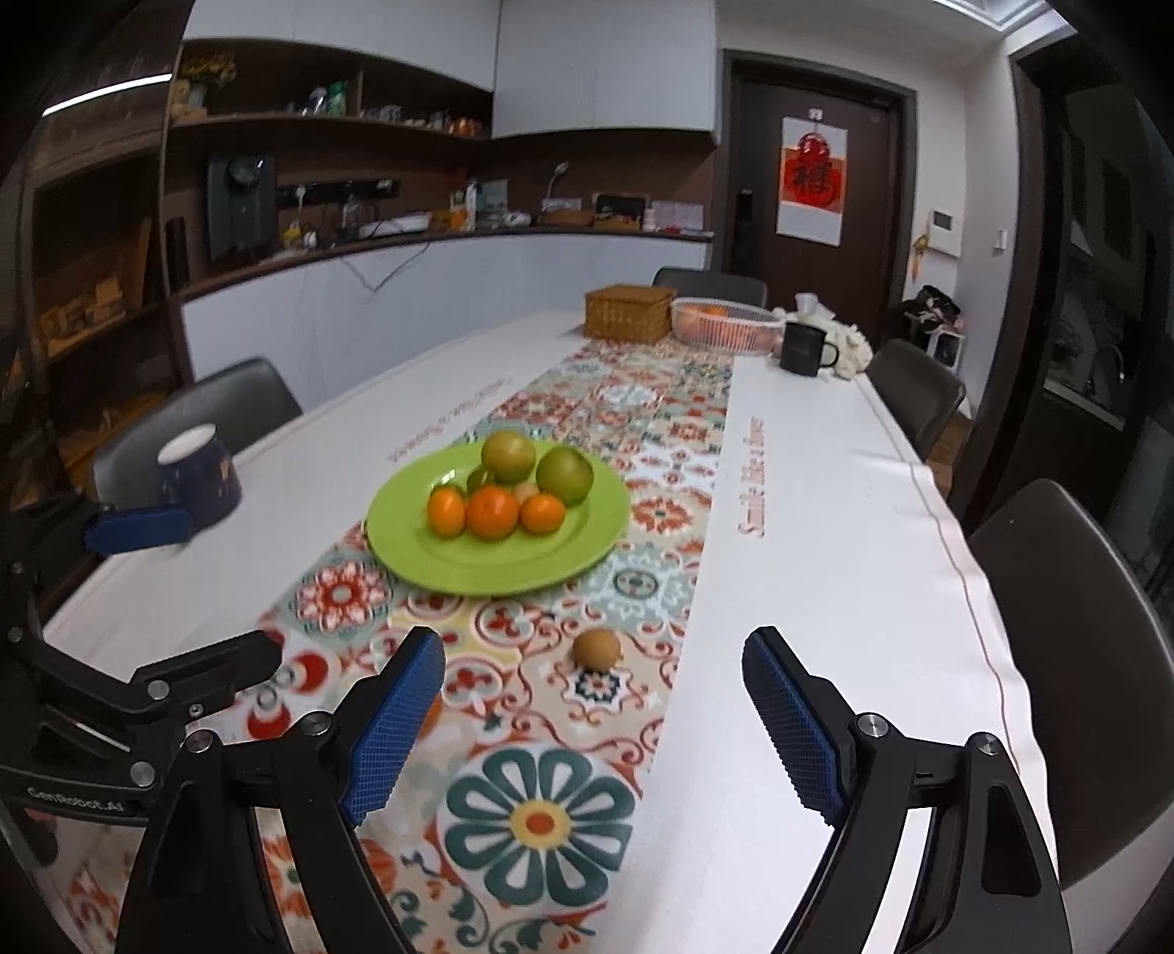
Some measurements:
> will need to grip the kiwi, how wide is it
0.029m
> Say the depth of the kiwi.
About 0.250m.
